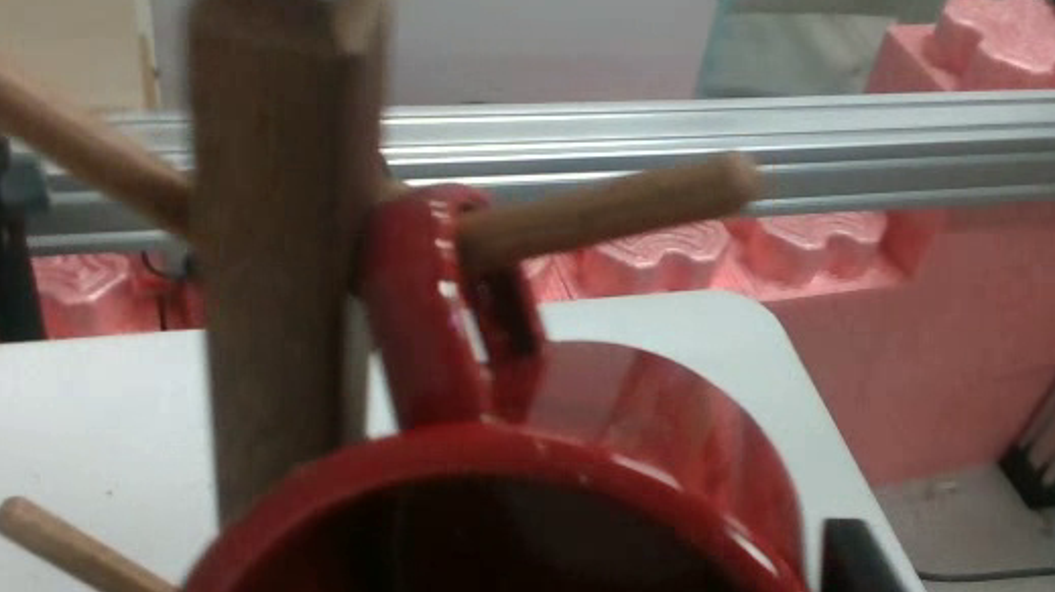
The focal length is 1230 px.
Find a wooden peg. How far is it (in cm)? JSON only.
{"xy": [289, 19], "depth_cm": 15.2}
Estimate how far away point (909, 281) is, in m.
1.06
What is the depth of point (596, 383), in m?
0.19
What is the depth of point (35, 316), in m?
0.64
